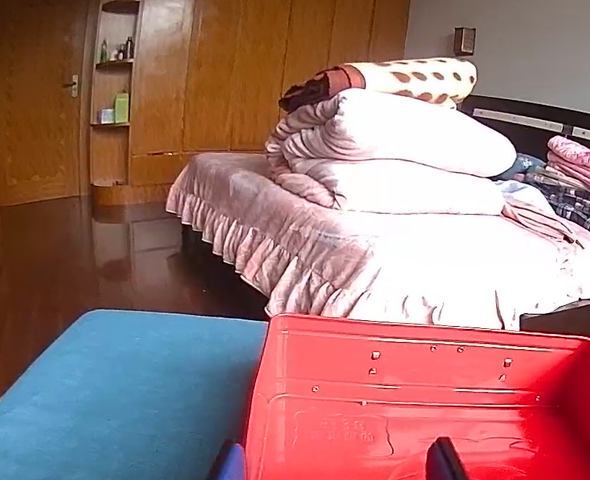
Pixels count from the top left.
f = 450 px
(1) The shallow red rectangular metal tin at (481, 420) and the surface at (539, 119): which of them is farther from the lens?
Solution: The surface at (539, 119).
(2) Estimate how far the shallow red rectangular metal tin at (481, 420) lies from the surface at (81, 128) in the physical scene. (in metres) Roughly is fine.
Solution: ~3.7 meters.
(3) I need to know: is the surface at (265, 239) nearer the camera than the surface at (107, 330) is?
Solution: No.
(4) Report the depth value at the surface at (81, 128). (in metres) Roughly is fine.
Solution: ~3.3 meters.
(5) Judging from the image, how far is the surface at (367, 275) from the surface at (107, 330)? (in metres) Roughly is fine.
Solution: ~0.6 meters.
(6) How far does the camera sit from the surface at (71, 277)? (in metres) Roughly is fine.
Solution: ~1.9 meters.
